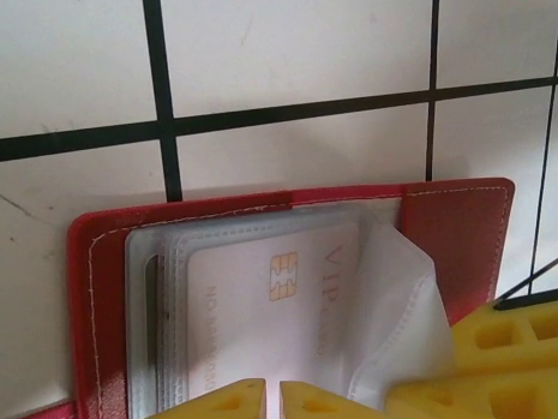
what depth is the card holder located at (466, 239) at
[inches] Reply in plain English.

The card holder located at (466, 239) appears at a camera distance of 7.0 inches.

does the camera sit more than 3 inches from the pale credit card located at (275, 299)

Yes.

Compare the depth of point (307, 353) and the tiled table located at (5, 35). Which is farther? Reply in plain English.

Ranking point (307, 353) and the tiled table located at (5, 35) by depth, the farther comes out as point (307, 353).

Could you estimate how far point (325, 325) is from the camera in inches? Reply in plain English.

Point (325, 325) sits 5.1 inches from the camera.

